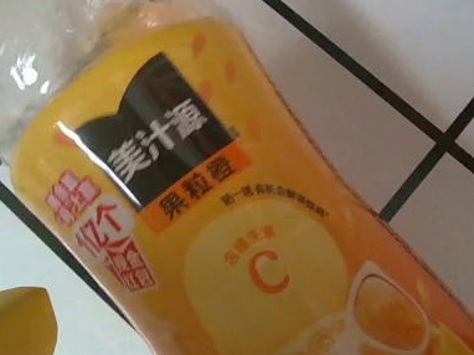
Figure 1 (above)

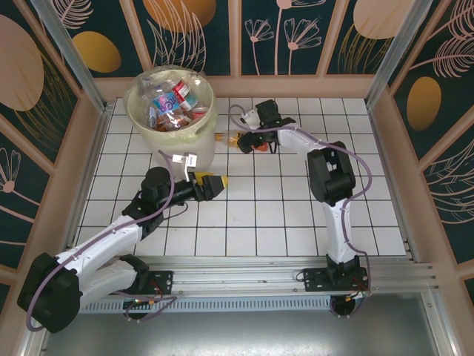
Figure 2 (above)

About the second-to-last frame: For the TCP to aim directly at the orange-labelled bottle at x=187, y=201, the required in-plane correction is 1.5 centimeters left and 2.2 centimeters up.
